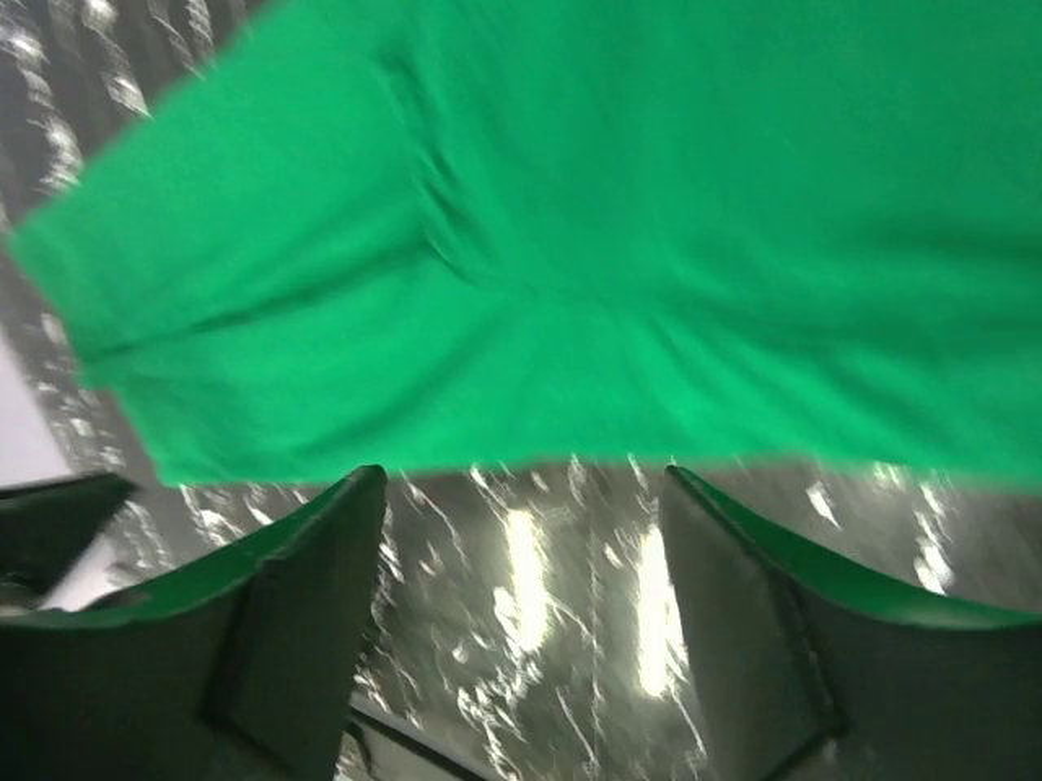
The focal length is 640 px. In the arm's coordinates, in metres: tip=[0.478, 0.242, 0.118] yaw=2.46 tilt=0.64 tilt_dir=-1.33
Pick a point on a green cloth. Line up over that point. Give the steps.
Green cloth: pixel (429, 235)
Spot straight below the gripper: (659, 343)
Error right in the picture ≈ -0.101 m
Error up in the picture ≈ 0.023 m
Picture right, in the arm's axes = (cos(yaw), sin(yaw)) = (cos(2.46), sin(2.46)) = (-0.777, 0.630)
Picture up, in the arm's axes = (-sin(yaw), cos(yaw)) = (-0.630, -0.777)
Move = error right × picture right + error up × picture up = -0.101 × (-0.777, 0.630) + 0.023 × (-0.630, -0.777) = (0.064, -0.082) m
Goal = tip + move = (0.478, 0.242) + (0.064, -0.082) = (0.542, 0.160) m
Length of the move = √(0.064² + (-0.082)²) = 0.104 m
Lined up before moving (within 0.02 m)? 0.104 ≥ 0.02, so no
